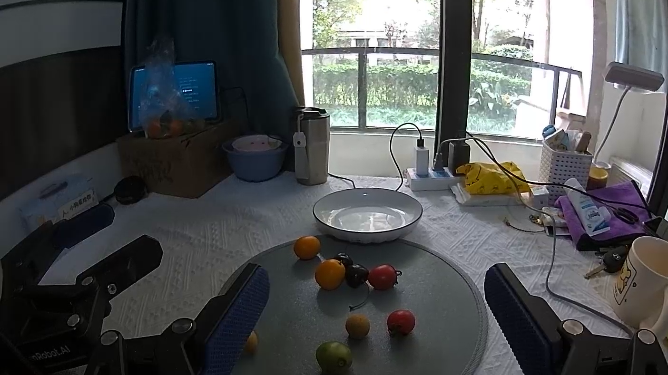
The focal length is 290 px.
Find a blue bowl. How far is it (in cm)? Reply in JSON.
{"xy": [254, 160], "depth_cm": 60.2}
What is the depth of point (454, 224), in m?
0.489
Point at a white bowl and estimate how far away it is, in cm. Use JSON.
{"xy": [367, 214], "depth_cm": 51.1}
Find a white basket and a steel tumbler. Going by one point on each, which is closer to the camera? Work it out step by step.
White basket: at (564, 163), depth: about 49.7 cm
Steel tumbler: at (311, 146), depth: about 60.6 cm
Depths: 49.7 < 60.6
Closer to the camera: white basket
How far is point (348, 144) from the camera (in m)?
2.167
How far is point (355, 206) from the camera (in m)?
0.535
